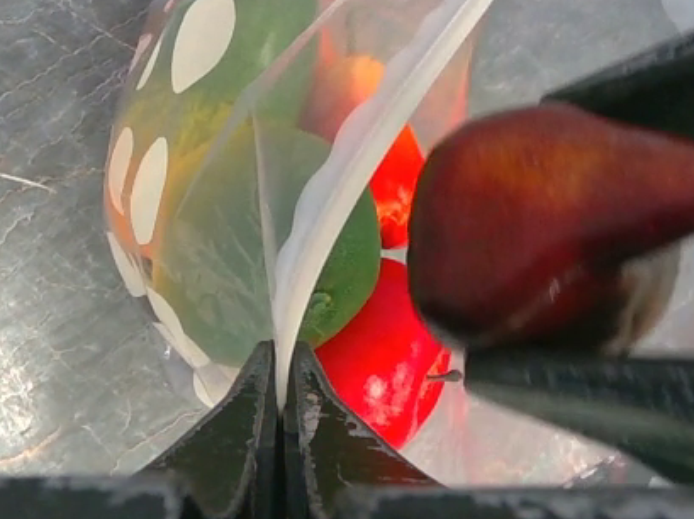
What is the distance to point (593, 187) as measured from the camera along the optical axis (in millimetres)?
99

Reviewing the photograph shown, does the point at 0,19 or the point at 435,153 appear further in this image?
the point at 0,19

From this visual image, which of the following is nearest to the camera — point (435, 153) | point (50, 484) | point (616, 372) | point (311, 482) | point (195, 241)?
point (50, 484)

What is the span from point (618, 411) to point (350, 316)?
12.3cm

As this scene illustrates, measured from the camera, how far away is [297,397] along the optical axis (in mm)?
107

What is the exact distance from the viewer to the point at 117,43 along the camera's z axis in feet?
0.993

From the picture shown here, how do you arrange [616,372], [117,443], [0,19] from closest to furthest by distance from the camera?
[616,372] < [0,19] < [117,443]

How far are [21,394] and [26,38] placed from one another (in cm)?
16.5

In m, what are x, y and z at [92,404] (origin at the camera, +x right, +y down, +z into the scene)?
(-0.125, 0.071, 0.314)

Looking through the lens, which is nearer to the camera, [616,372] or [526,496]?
[526,496]

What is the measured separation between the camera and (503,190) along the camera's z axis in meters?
0.108

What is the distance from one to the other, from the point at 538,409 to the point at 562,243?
0.099 ft

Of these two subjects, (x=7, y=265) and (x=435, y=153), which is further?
(x=7, y=265)

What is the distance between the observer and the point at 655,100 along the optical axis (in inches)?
4.50

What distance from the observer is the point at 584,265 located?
10.2cm

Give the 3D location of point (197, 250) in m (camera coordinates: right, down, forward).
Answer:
(-0.042, -0.003, 0.181)

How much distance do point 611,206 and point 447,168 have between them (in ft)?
0.097

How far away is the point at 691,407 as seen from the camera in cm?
8.8

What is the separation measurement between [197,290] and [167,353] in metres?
0.155

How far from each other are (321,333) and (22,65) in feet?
0.635

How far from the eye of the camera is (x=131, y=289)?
30.6cm

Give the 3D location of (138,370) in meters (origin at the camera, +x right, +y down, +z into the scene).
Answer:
(-0.104, 0.055, 0.321)

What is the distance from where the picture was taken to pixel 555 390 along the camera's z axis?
0.344 feet
